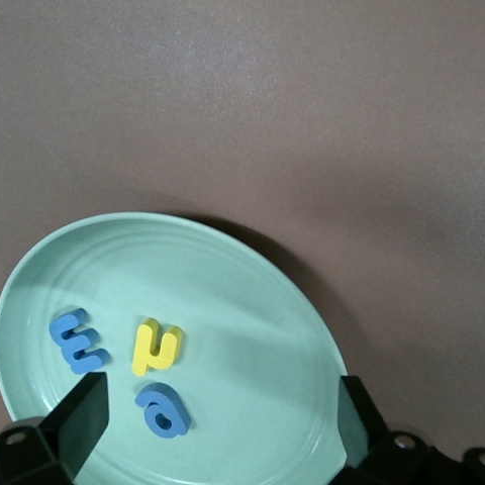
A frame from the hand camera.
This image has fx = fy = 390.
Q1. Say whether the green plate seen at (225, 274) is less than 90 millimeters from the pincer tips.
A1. Yes.

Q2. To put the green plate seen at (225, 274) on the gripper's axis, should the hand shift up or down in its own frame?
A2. Up.

